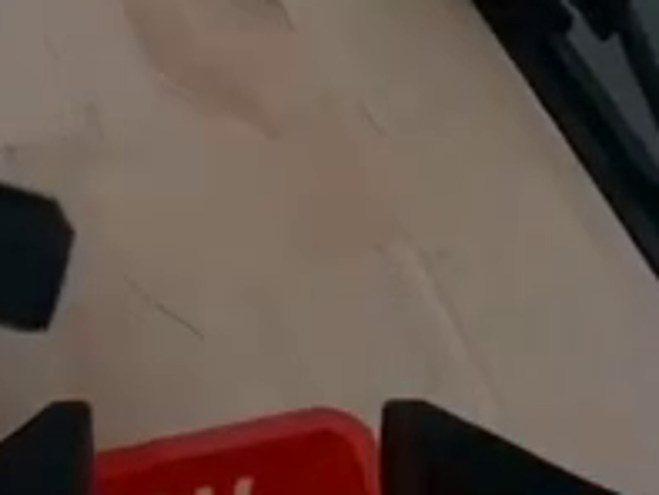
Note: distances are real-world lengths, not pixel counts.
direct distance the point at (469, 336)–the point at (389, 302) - 2cm
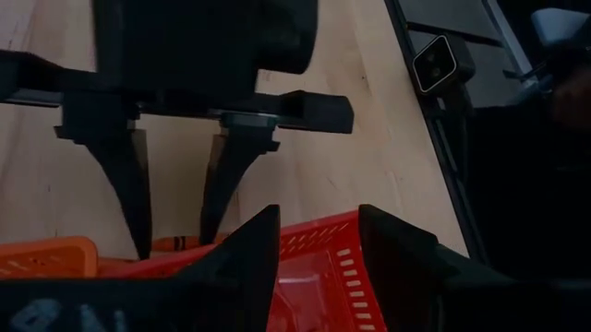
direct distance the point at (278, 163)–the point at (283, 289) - 9cm
